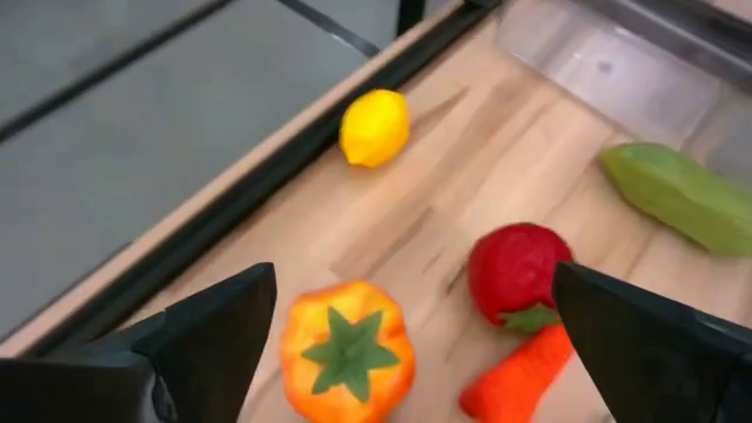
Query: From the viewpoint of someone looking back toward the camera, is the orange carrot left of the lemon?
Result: yes
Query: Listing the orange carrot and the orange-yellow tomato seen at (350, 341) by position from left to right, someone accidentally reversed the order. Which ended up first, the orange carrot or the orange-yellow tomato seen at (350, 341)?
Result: the orange carrot
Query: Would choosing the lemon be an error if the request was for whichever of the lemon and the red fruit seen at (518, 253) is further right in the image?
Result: yes
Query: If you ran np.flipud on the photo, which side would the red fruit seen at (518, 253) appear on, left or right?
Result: right
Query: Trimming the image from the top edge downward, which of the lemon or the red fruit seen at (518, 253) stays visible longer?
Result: the red fruit
